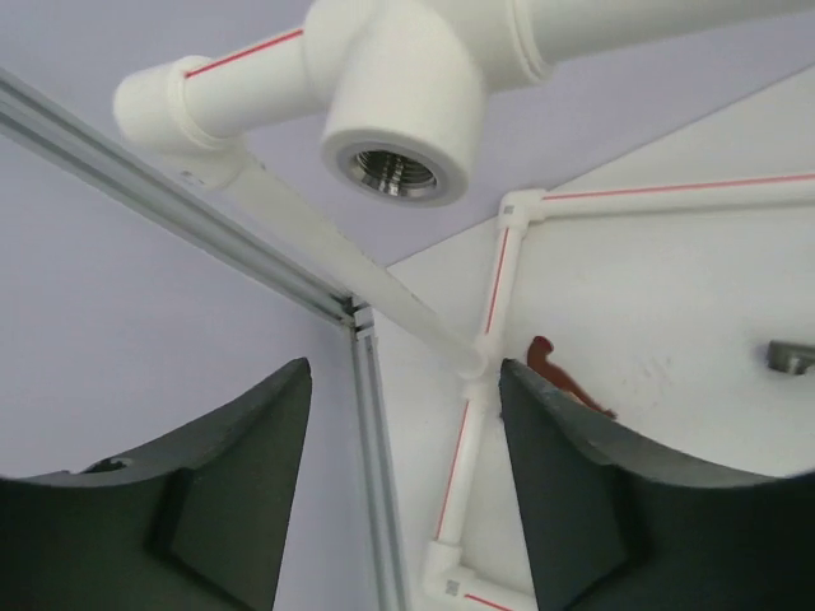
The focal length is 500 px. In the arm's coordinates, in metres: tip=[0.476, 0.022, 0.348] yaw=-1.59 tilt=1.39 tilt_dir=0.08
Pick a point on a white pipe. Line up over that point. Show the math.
White pipe: pixel (259, 191)
Where the gripper would land: (613, 498)
Offset right in the picture ≈ -0.085 m
Offset up in the picture ≈ 0.109 m
Picture right, in the arm's axes = (cos(yaw), sin(yaw)) = (cos(-1.59), sin(-1.59)) = (-0.019, -1.000)
Picture up, in the arm's axes = (-sin(yaw), cos(yaw)) = (1.000, -0.019)
Move = offset right × picture right + offset up × picture up = -0.085 × (-0.019, -1.000) + 0.109 × (1.000, -0.019) = (0.111, 0.083) m
New position = tip + move = (0.476, 0.022) + (0.111, 0.083) = (0.587, 0.105) m
Distance to move = √(0.111² + 0.083²) = 0.139 m
Lined up to begin with (within 0.02 m)? 0.139 ≥ 0.02, so no
